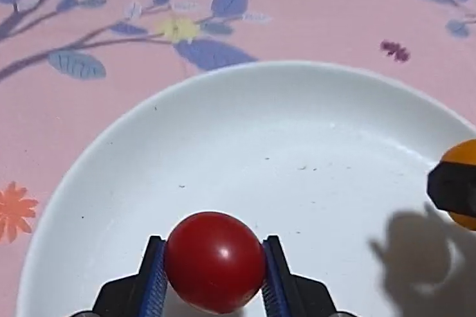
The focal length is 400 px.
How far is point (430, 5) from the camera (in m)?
0.357
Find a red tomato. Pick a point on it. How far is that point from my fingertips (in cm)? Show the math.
Where the fingertips would meet: pixel (211, 255), depth ≈ 13.1 cm
Red tomato: pixel (212, 254), depth ≈ 10.6 cm
Forward = object depth - fingertip depth = 10.6 - 13.1 = -2.5 cm
Right of the fingertips ≈ 0.0 cm
Down from the fingertips ≈ -0.7 cm
Total distance = √(forward² + right² + down²) = √((-2.5)² + 0.0² + (-0.7)²) = 2.6 cm
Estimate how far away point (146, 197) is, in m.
0.169
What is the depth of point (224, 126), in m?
0.195
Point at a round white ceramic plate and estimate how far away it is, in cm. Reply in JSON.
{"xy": [323, 155], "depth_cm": 20.2}
